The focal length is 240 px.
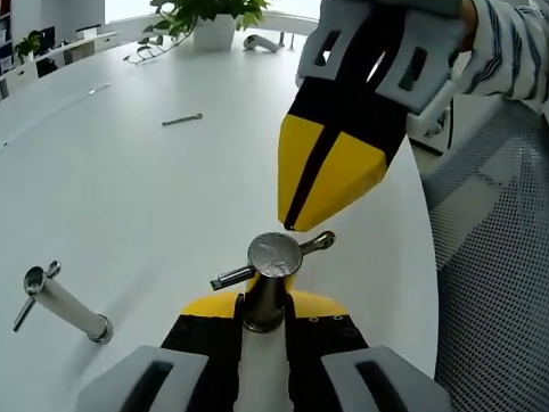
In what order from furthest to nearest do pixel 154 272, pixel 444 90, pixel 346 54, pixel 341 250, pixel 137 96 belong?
pixel 137 96
pixel 341 250
pixel 154 272
pixel 346 54
pixel 444 90

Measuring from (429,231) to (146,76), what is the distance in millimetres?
556

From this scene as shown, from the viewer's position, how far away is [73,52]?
6.168 feet

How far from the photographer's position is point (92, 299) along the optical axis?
10.9 centimetres

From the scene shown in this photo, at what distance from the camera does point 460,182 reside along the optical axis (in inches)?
8.36

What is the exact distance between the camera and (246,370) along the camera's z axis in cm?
10.4

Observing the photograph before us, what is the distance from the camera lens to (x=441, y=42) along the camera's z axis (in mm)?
64

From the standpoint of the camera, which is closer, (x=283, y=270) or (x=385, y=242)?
(x=283, y=270)

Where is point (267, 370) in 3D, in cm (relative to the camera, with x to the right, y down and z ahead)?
(-0.2, 8.7, 10.5)

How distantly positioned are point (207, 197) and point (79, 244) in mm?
111

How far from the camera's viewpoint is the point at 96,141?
22.2cm

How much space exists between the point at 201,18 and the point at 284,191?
707mm

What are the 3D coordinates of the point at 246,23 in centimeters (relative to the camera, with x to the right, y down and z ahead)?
(-9.2, -66.4, 69.0)

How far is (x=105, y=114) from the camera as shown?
10.70 inches

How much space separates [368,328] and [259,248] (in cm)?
9.8

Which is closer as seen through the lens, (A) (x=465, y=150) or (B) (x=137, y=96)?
(A) (x=465, y=150)

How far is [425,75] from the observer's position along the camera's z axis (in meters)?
0.07
